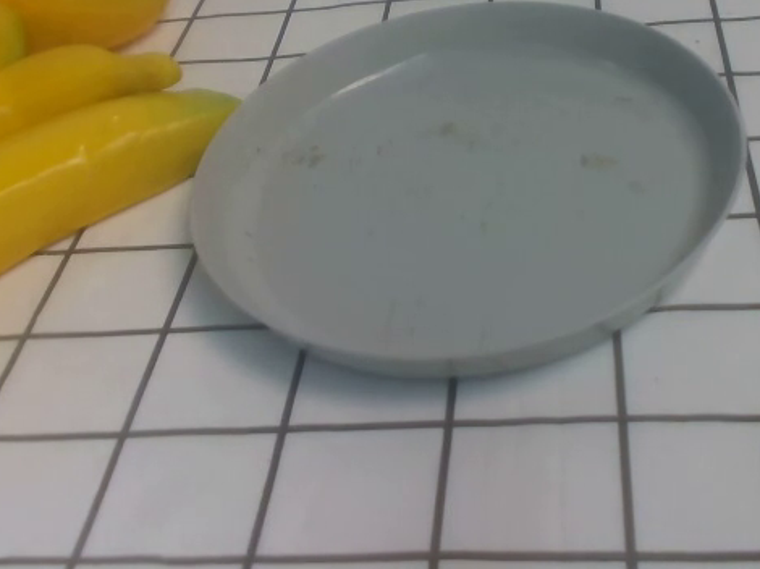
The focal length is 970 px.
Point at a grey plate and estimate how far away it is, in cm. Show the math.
Location: (464, 189)
Opposite edges: (192, 232), (744, 148)
Span in the image = √((744 - 192)² + (232 - 148)²) = 558 px
Actual span ≈ 18.3 cm
Depth = focal length · actual span / span in the image = 970 · 18.3 / 558 = 31.8 cm
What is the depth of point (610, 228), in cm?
31.6
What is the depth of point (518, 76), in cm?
38.3
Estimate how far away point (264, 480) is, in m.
0.265
